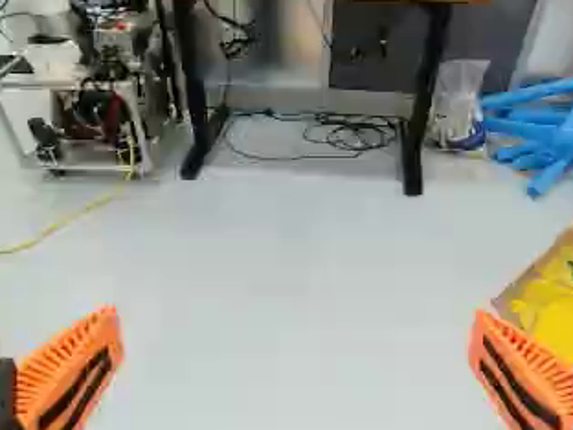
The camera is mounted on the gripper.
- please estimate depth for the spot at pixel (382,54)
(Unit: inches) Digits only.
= 72.0
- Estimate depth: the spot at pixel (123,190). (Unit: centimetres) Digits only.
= 167.4
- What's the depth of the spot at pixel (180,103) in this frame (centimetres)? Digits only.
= 199.2
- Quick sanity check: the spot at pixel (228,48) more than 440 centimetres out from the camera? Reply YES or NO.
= NO
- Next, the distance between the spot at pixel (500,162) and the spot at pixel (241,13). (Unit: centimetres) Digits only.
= 126.7
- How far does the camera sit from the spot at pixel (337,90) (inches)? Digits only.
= 81.6
